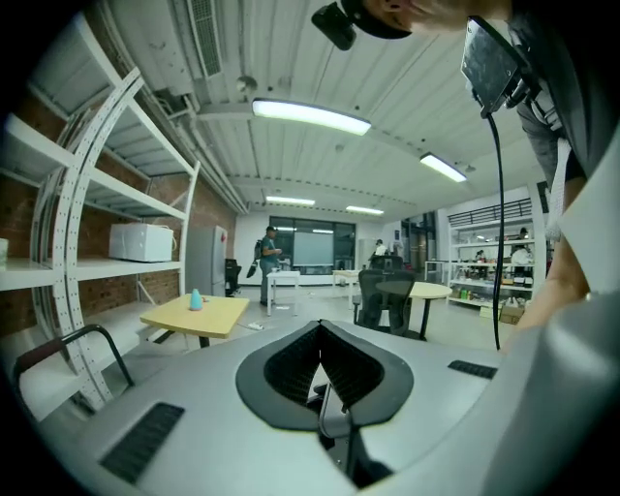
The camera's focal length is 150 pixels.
Okay, the surface at column 271, row 187 versus the surface at column 412, row 265: which one's closer to the camera?
Answer:
The surface at column 271, row 187.
Taking 6 meters as the threshold, is the person at column 268, row 253 beyond it from the camera?
Answer:
No.
